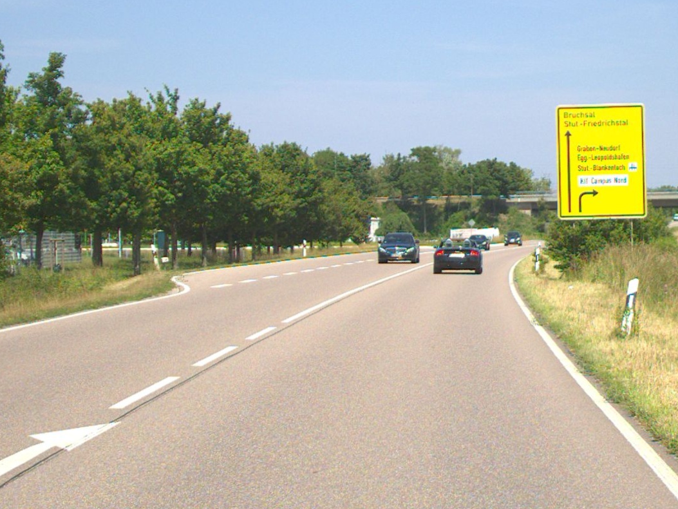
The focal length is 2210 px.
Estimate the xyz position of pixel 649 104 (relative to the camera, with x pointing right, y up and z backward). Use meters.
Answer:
(9.65, 4.61, -68.22)

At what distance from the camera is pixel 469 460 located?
14.6m

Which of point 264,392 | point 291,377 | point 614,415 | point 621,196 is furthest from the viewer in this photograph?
point 621,196

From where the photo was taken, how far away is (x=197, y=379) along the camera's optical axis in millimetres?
22390

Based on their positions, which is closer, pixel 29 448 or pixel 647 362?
pixel 29 448

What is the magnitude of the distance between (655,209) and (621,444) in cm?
5313

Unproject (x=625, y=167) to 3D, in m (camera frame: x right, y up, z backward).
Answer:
(8.91, 2.69, -68.36)

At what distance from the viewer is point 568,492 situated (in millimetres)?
12872

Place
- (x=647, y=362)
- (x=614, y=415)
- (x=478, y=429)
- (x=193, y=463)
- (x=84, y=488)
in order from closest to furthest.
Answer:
1. (x=84, y=488)
2. (x=193, y=463)
3. (x=478, y=429)
4. (x=614, y=415)
5. (x=647, y=362)

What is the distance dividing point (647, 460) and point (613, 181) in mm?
54190

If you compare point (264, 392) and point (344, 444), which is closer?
point (344, 444)

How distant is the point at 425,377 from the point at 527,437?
6481 millimetres

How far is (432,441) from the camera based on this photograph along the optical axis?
16.1 m

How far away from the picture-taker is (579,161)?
68510 millimetres

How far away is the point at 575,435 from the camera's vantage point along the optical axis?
16455 mm

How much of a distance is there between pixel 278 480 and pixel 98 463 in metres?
1.49

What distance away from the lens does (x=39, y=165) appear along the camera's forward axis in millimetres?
51665

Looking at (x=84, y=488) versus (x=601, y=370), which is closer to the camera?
(x=84, y=488)

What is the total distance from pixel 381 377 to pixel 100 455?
8235mm

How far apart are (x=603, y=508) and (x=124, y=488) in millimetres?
2836

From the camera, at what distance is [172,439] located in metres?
16.0

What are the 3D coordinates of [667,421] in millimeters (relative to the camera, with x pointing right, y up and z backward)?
(2547, -1289, -17039)

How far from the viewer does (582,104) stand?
68.6 meters
